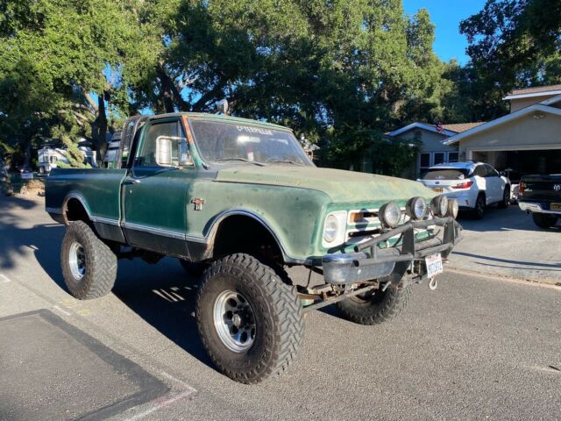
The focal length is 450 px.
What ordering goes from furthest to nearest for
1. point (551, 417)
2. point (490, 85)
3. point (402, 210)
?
1. point (490, 85)
2. point (402, 210)
3. point (551, 417)

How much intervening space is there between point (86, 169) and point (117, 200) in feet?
3.14

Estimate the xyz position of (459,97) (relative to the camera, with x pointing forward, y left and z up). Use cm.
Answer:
(3553, -1423, 894)

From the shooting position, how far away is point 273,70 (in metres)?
21.0

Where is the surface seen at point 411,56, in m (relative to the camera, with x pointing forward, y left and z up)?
(29.20, -8.55, 10.04)

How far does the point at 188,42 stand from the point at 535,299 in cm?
1767

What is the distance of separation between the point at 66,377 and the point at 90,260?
1886 millimetres

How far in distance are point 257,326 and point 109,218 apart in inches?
100

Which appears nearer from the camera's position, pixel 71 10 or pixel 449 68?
pixel 71 10

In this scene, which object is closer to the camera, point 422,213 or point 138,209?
point 422,213

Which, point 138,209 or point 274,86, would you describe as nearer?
point 138,209

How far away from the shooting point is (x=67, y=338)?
426 centimetres

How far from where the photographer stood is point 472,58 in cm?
1516

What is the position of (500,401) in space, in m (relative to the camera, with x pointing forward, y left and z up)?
(3.20, -1.58, -1.36)

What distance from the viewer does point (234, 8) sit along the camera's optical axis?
19.6 metres

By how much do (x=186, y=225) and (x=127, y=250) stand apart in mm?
2965

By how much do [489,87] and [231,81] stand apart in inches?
437

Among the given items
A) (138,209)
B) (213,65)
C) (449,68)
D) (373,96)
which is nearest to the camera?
(138,209)

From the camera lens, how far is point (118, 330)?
4488 millimetres

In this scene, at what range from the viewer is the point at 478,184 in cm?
1263

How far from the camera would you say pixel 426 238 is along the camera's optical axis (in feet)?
13.1

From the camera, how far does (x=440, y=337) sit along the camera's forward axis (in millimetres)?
4387

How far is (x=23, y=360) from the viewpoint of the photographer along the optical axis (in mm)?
3803
